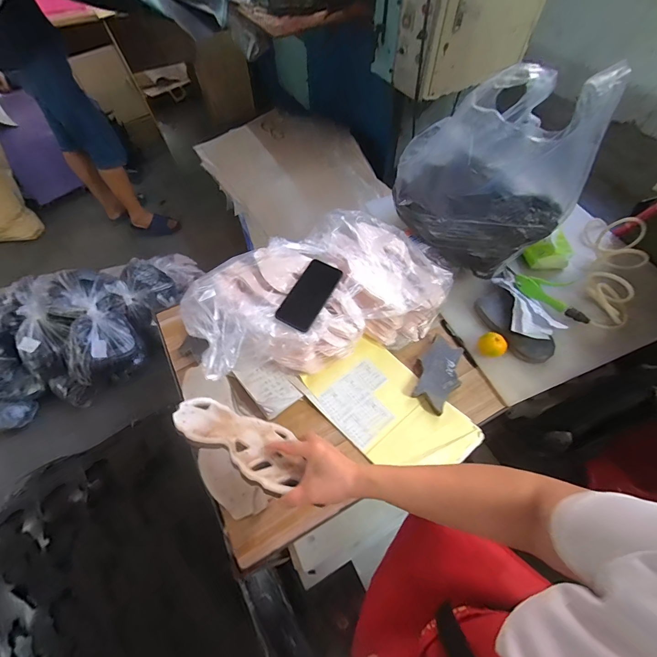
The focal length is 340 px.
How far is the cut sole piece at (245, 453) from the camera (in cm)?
52.1
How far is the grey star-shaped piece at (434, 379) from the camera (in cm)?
73.7
